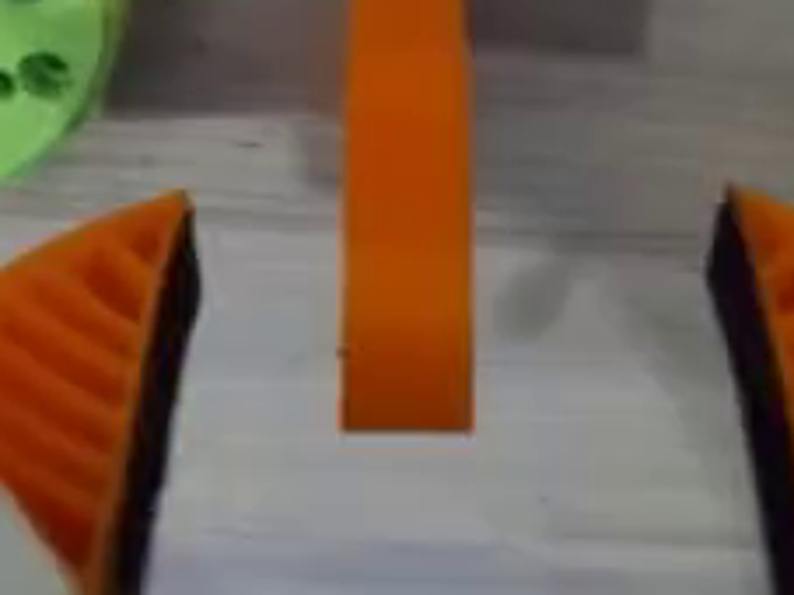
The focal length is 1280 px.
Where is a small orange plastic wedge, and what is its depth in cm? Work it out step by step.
Pixel: (407, 106)
Edge pixels: (344, 194), (470, 194)
Size in pixels = 470 - 344 = 126 px
Real size ≈ 1.9 cm
Depth = focal length * real size / size in pixels = 1280 * 1.9 / 126 = 19.3 cm
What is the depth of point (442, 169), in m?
0.195
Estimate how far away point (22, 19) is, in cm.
22.4
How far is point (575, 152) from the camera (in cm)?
26.6
